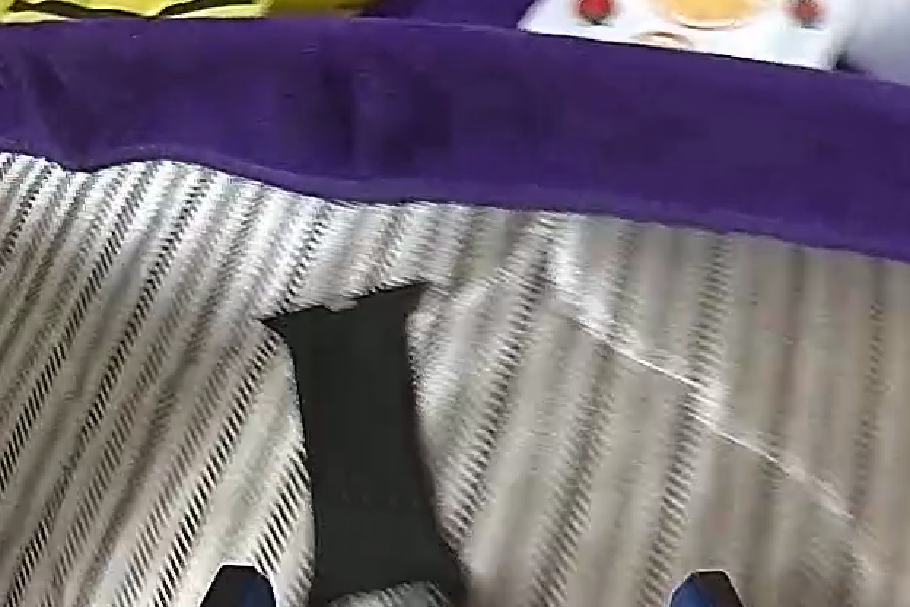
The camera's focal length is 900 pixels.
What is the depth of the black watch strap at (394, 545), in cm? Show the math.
Physical size ≈ 2.4 cm
Edge pixels: (313, 554), (450, 539)
Size in pixels = √((450 − 313)² + (554 − 539)²) = 138 px
Depth = focal length × physical size ÷ size in pixels = 900 × 2.4 ÷ 138 = 15.7 cm
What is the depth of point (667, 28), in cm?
17.6
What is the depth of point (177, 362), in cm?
17.1
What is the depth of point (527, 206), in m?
0.175
